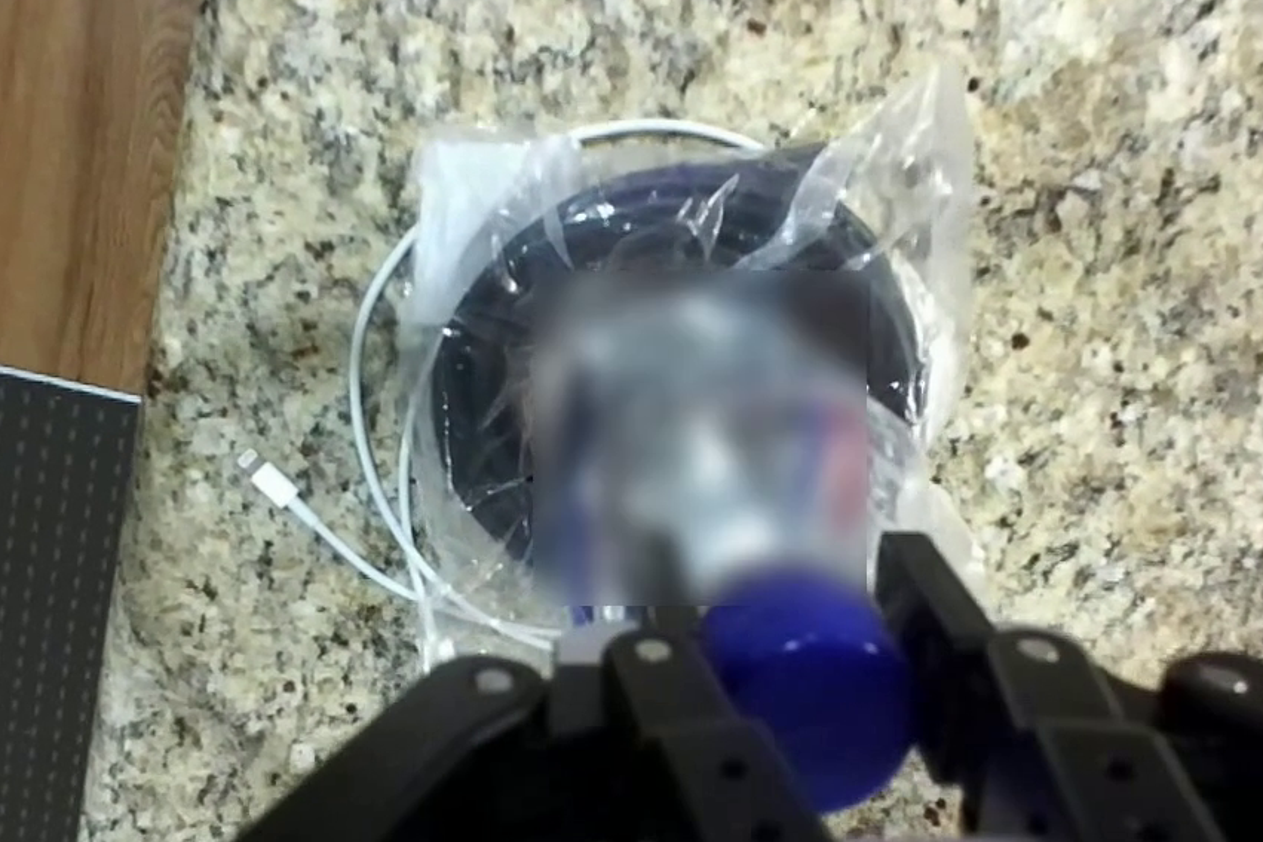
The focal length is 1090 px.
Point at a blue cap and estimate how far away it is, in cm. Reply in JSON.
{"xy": [815, 694], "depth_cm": 14.5}
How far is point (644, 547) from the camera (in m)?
0.183
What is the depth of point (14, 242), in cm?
110.7
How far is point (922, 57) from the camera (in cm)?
29.7
